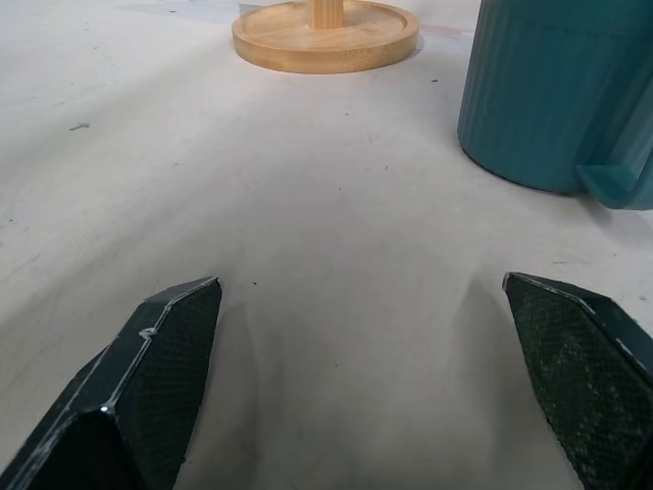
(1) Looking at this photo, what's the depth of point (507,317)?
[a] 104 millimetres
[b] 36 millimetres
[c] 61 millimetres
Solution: [a]
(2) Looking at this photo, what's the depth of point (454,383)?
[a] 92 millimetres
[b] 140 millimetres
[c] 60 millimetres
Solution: [a]
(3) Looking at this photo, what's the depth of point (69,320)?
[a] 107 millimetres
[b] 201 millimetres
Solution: [a]
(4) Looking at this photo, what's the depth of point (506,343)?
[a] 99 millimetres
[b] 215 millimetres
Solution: [a]
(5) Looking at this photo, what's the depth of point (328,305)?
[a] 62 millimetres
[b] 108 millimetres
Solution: [b]
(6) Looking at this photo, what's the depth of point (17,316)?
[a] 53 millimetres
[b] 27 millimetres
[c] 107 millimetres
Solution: [c]
